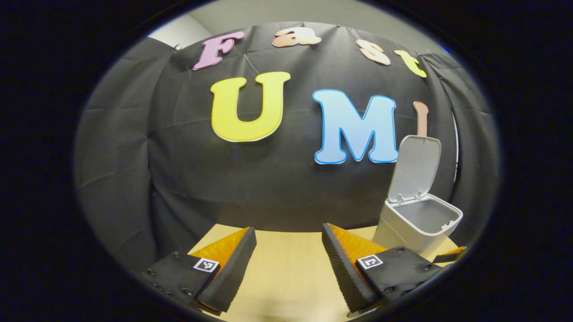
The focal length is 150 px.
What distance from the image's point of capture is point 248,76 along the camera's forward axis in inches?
19.04

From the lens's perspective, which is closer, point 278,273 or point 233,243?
point 233,243

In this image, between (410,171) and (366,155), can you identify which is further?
(366,155)

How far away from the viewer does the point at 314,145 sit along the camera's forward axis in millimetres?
509

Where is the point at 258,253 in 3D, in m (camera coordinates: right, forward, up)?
(-0.117, 0.464, -0.399)

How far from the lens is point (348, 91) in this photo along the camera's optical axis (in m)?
0.447

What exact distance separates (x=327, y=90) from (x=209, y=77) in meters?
0.550

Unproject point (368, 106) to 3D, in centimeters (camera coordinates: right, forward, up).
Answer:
(30.8, 44.3, 25.5)

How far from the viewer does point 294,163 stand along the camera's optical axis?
1.723ft

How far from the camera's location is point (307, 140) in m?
0.511

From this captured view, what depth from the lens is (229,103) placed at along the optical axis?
19.39 inches

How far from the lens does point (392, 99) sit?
0.419m

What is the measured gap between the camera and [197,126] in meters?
0.519

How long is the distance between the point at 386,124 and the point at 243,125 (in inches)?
21.69

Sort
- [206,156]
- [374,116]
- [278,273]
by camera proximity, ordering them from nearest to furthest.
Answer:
[278,273]
[374,116]
[206,156]

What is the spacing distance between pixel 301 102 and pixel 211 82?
17.30 inches

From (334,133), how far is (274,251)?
1.865ft
